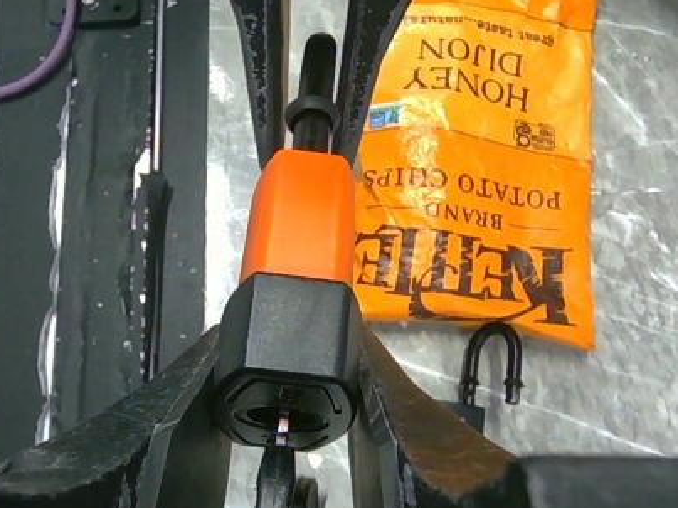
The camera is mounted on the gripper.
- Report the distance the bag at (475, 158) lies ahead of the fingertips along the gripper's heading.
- 9.7 in
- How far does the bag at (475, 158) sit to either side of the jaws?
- right: 4.3 in
